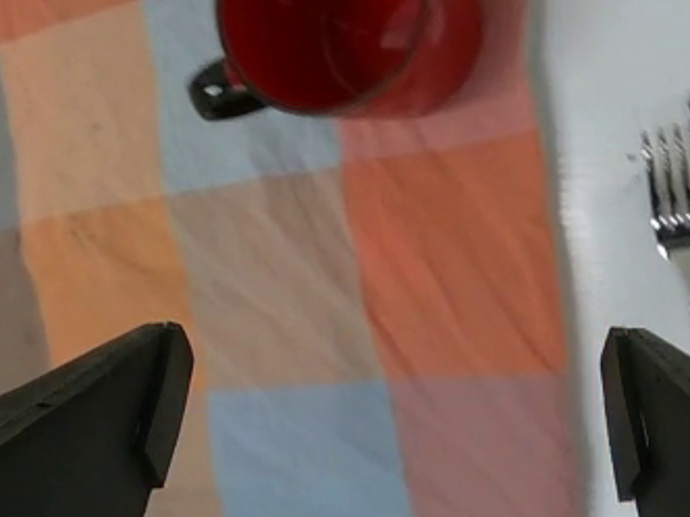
Where in the image can you see the mug? Return JSON.
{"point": [346, 7]}
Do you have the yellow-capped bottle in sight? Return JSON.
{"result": false}
